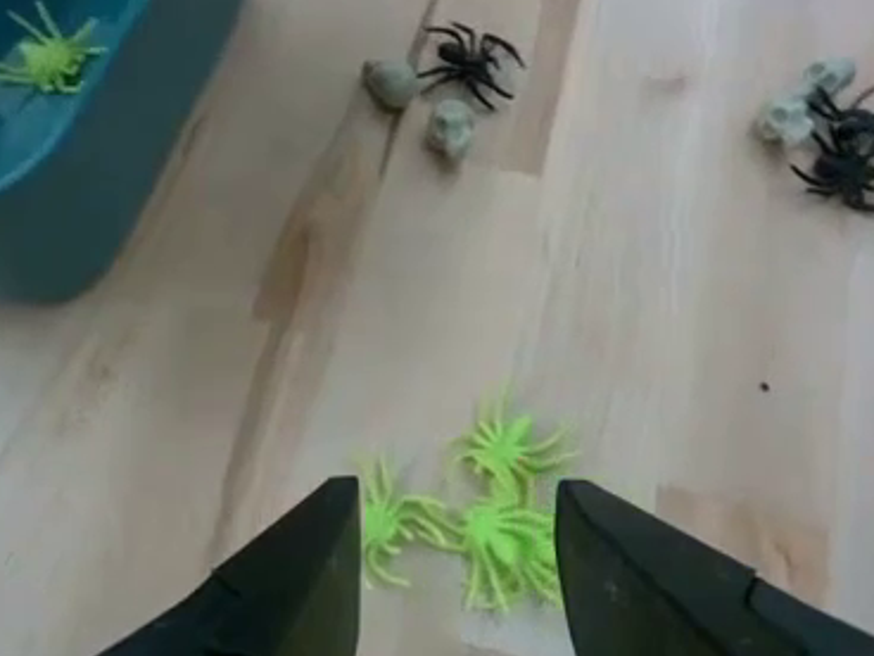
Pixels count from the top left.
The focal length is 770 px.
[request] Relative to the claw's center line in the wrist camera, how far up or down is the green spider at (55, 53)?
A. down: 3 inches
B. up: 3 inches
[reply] B
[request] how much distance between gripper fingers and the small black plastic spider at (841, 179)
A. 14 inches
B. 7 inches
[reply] B
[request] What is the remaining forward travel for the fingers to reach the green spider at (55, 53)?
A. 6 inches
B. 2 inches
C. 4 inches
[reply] A
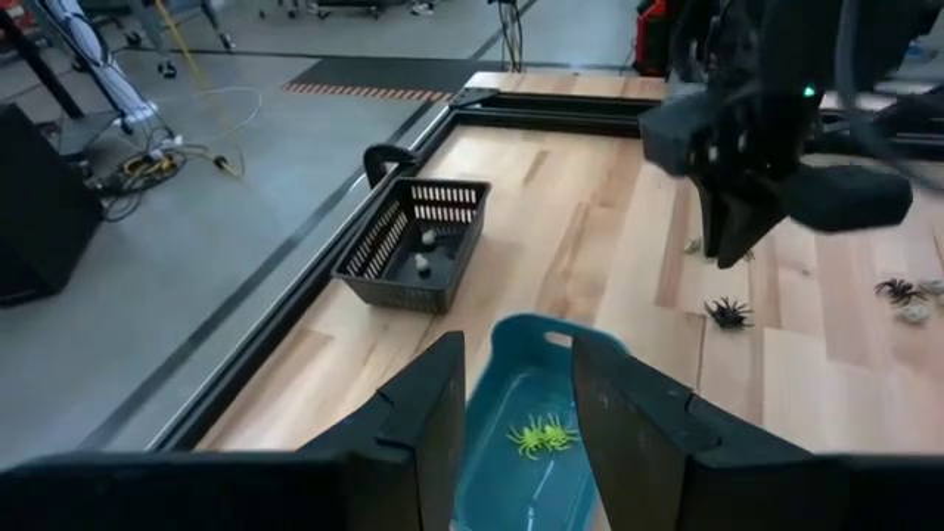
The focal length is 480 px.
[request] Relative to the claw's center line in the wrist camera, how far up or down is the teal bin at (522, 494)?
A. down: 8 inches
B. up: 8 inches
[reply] A
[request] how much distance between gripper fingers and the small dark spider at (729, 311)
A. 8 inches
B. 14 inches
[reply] B
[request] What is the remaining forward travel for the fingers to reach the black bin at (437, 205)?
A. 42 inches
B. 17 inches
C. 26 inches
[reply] B
